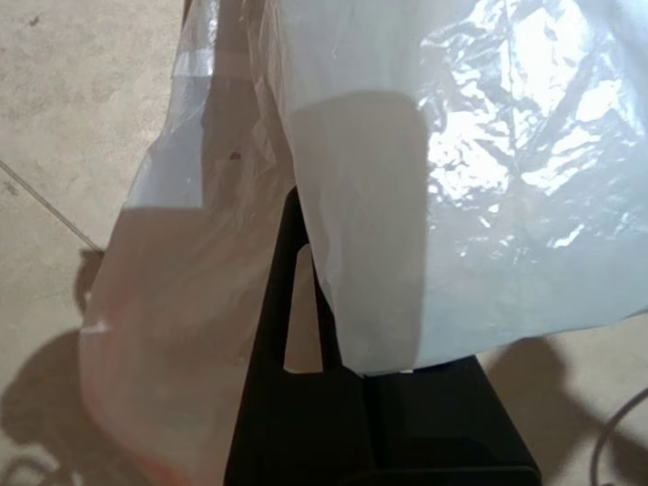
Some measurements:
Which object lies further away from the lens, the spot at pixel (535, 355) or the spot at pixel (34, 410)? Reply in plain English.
Depth comparison of the spot at pixel (535, 355) and the spot at pixel (34, 410): the farther is the spot at pixel (535, 355).
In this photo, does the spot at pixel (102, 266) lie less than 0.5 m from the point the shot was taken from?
Yes.
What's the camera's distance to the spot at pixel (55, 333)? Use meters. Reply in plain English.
The distance between the lens and the spot at pixel (55, 333) is 0.350 m.
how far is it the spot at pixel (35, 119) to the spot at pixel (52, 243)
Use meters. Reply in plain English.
As the crow flies, the spot at pixel (35, 119) to the spot at pixel (52, 243) is 0.075 m.
